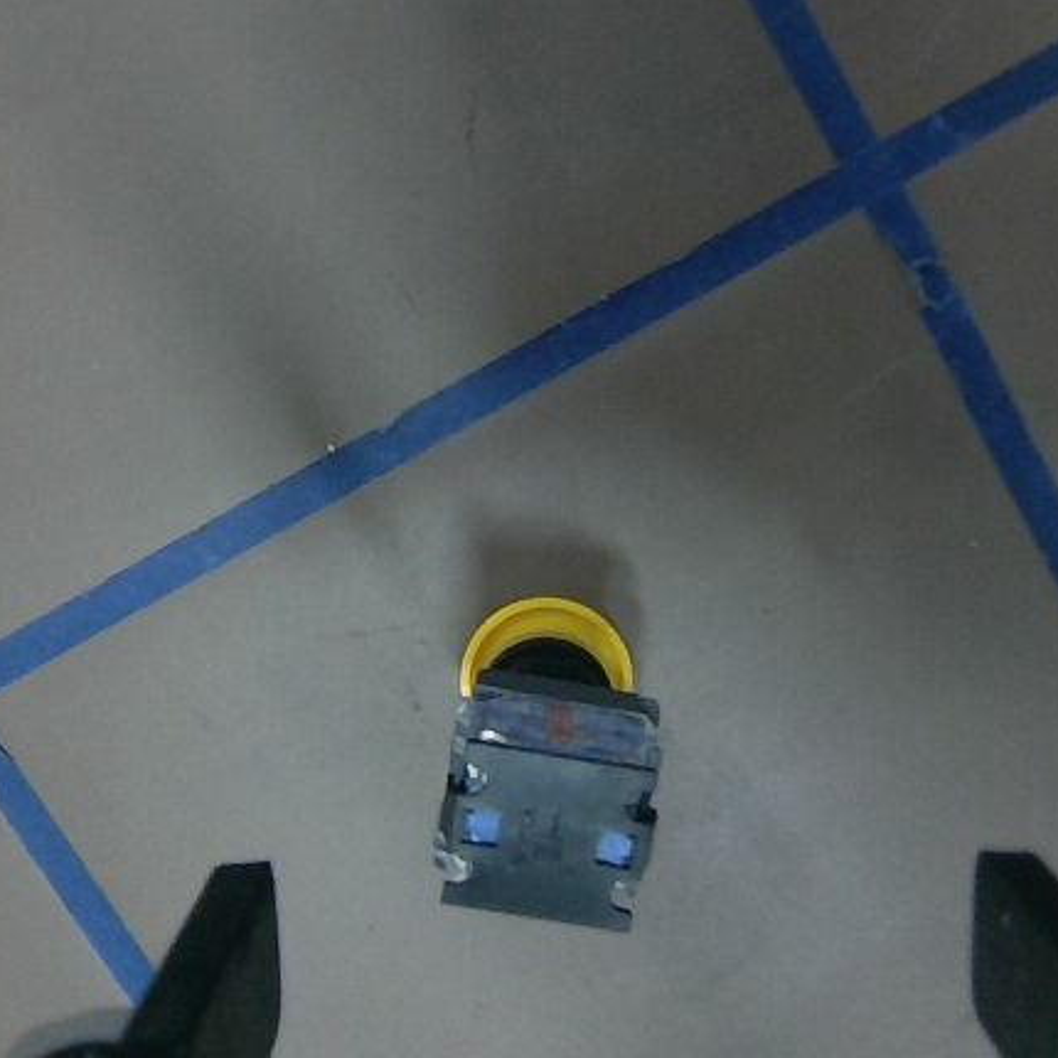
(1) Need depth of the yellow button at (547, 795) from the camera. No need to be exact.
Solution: The camera is 20 cm from the yellow button at (547, 795).
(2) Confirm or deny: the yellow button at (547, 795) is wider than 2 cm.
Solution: yes
